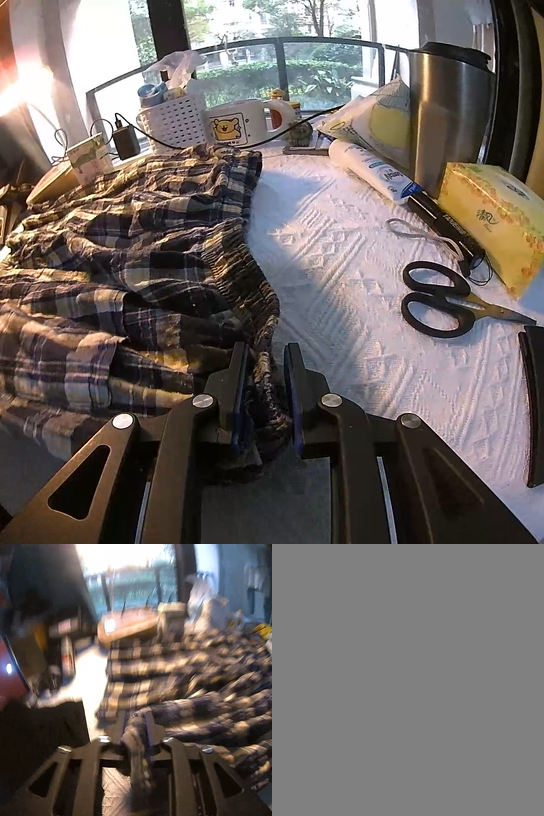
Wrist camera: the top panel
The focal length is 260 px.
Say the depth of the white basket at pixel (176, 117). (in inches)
13.0 in.
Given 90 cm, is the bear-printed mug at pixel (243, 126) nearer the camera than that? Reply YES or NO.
YES.
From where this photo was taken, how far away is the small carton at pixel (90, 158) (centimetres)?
33.3 cm.
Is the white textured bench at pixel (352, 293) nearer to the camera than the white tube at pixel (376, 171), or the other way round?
The white textured bench.
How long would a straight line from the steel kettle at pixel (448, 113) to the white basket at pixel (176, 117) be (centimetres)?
36.4 cm.
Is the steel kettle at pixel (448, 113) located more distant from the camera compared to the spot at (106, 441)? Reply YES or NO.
YES.
